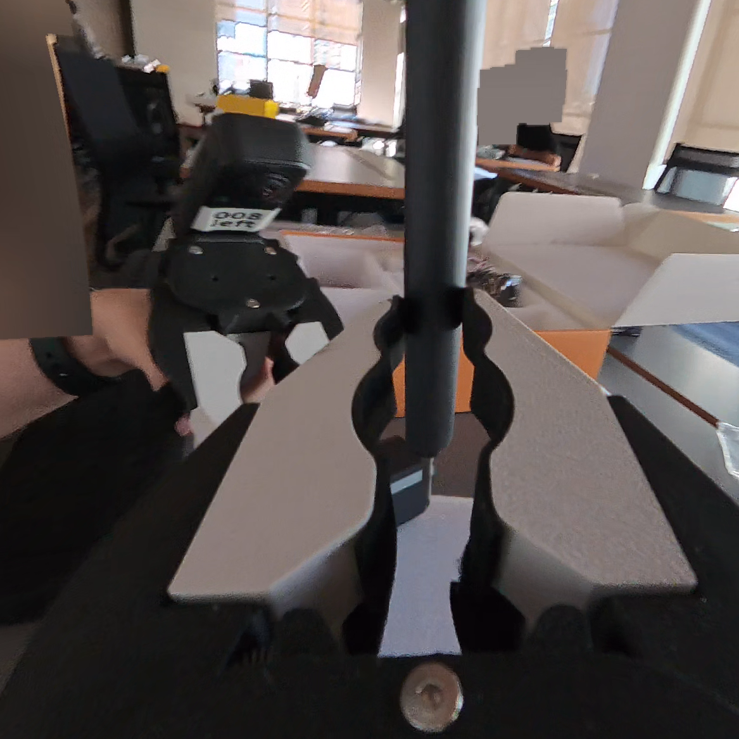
Q: By what amount is the surface at (x=332, y=151) deeper than the surface at (x=45, y=600)?
A: 1858 millimeters.
Q: By what amount is the surface at (x=644, y=180) deeper than the surface at (x=639, y=519)?
A: 3851 millimeters.
Q: By what amount is the surface at (x=726, y=9) deeper than the surface at (x=370, y=526)?
A: 3202 millimeters.
